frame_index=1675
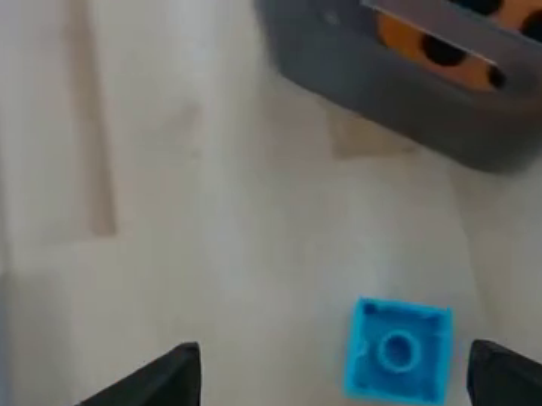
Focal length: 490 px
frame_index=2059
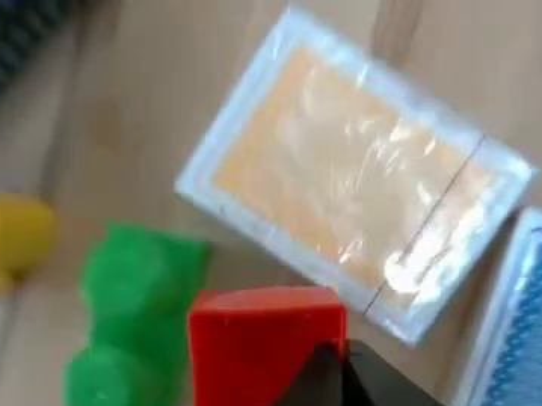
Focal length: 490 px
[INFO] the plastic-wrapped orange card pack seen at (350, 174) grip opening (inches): 3.6
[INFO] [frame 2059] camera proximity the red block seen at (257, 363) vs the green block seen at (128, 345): red block
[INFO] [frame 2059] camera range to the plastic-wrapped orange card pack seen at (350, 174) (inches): 5.9
